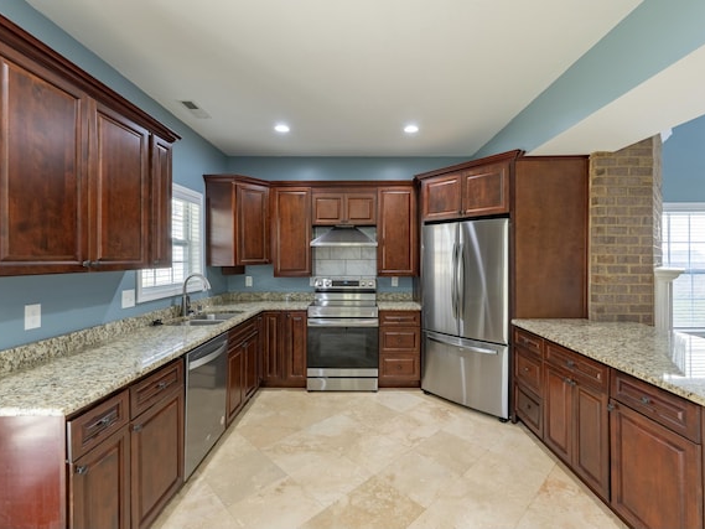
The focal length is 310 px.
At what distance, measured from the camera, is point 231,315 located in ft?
10.4

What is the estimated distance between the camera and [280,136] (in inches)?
140

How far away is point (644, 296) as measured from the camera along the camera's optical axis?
2621mm

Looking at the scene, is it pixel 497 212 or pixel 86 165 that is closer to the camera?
pixel 86 165

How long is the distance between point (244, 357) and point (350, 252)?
72.7 inches

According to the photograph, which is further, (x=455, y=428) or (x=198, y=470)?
(x=455, y=428)

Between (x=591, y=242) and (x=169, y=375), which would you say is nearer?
(x=169, y=375)

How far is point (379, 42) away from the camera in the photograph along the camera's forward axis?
1.94 m

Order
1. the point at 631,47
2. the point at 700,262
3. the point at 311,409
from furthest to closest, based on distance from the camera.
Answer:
the point at 700,262 → the point at 311,409 → the point at 631,47

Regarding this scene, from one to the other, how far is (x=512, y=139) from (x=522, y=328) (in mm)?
1838

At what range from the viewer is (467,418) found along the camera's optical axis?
298 centimetres

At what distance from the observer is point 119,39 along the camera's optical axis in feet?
6.48

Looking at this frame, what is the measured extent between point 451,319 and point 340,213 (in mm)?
1855

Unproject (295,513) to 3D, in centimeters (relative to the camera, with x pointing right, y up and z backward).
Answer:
(-34, -149, -188)

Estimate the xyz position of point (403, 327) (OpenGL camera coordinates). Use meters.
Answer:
(0.60, -0.73, -3.59)

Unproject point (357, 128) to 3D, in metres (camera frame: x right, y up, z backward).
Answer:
(0.06, 1.43, -3.29)

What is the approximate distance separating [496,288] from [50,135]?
3.19 meters

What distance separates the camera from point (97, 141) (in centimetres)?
172

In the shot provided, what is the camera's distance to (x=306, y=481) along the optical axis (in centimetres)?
215

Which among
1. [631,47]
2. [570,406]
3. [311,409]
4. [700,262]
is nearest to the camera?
[631,47]

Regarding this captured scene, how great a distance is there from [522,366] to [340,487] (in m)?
1.81

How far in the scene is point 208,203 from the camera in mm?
3656

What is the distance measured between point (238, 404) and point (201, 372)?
90 cm
